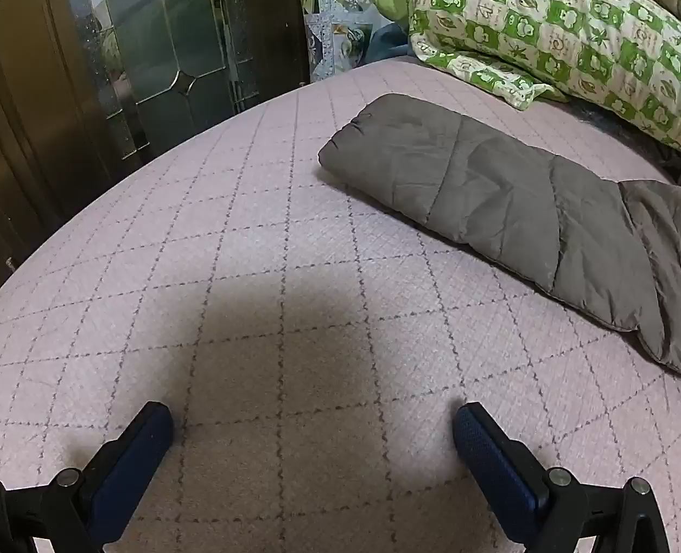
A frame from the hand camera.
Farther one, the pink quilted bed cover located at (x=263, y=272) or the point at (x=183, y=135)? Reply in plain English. Of the pink quilted bed cover located at (x=263, y=272) and the point at (x=183, y=135), the more remote from the camera is the point at (x=183, y=135).
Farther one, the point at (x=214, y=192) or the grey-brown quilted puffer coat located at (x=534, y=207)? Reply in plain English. Of the point at (x=214, y=192) and the grey-brown quilted puffer coat located at (x=534, y=207), the more remote from the camera is the point at (x=214, y=192).
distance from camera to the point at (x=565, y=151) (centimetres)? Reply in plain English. The point at (x=565, y=151) sits 24.7 cm from the camera.
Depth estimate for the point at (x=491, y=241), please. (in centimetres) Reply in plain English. From the lens, the point at (x=491, y=241) is about 13.7 cm away.
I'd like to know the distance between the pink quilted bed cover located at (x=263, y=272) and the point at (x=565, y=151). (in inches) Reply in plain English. The distance from the pink quilted bed cover located at (x=263, y=272) to the point at (x=565, y=151) is 11.5 in.
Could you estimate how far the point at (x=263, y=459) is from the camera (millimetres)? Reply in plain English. Relative to the camera, the point at (x=263, y=459) sits at a depth of 90 mm.
